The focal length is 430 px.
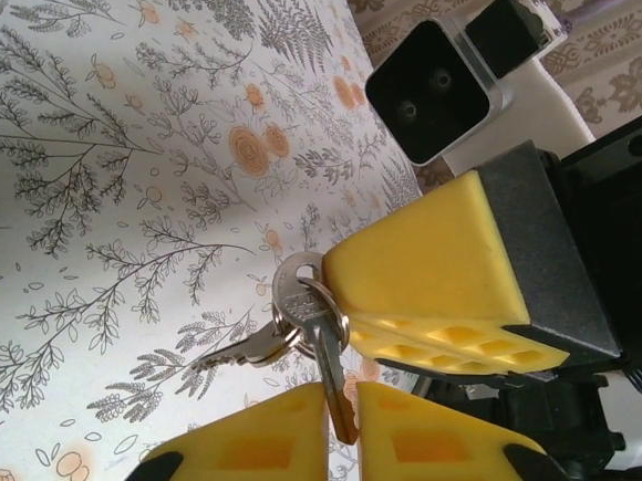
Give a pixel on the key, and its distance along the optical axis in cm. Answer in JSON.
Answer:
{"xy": [329, 354], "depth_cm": 8.9}

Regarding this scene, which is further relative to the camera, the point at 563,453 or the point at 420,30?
the point at 563,453

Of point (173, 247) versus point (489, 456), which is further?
point (173, 247)

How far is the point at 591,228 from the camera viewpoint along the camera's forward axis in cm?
12.2

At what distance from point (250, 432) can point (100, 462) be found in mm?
142

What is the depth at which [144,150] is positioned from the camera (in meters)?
0.238

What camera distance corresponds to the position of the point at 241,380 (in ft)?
0.808

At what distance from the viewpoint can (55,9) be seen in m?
0.220

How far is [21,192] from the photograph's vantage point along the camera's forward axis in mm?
181

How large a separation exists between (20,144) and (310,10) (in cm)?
38.6

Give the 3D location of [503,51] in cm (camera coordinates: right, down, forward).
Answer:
(6.2, -6.5, 14.5)

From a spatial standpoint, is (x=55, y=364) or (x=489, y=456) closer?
(x=489, y=456)

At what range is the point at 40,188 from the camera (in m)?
0.188

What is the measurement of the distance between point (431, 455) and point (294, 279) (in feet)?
0.134

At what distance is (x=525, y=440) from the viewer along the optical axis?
0.065 m

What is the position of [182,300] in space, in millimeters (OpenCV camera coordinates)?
(-73, 32, 230)

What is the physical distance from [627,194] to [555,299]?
54 millimetres

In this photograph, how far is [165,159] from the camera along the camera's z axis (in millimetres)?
249
